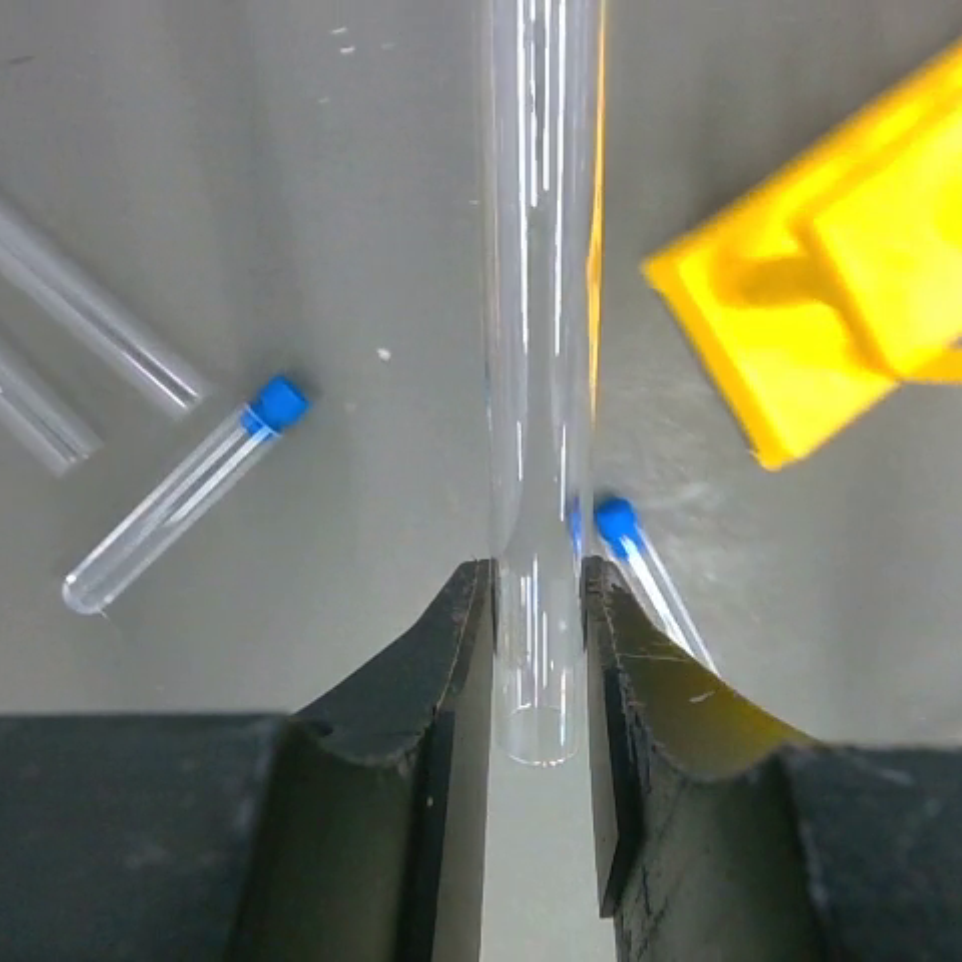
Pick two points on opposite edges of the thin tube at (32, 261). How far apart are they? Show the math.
Physical size ≈ 1.5 cm
Endpoints: (14, 283), (49, 242)
Apparent size = √((49 - 14)² + (283 - 242)²) = 54 px
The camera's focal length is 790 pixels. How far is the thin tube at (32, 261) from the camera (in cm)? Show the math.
Depth = focal length · physical size / apparent size = 790 · 1.5 / 54 = 21.9 cm
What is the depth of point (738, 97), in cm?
24.0
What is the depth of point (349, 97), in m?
0.22
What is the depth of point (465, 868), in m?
0.08
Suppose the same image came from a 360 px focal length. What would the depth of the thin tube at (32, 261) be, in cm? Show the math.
Depth = focal length · physical size / apparent size = 360 · 1.5 / 54 = 10.0 cm
